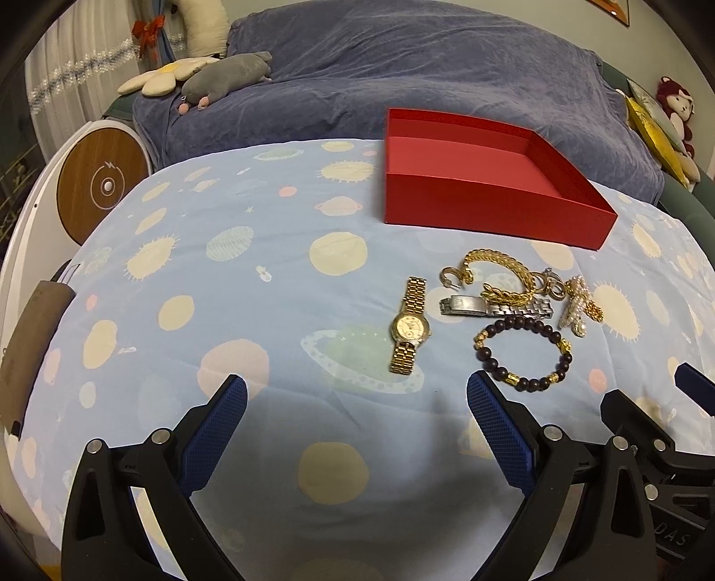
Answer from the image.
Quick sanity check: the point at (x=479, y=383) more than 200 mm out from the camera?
No.

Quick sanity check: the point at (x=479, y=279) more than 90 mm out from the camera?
Yes.

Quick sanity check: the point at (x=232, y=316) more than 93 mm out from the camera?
Yes.

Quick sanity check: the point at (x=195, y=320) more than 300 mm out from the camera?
No.

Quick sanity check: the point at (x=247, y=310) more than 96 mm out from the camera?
Yes.

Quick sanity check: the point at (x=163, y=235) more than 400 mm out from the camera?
No.

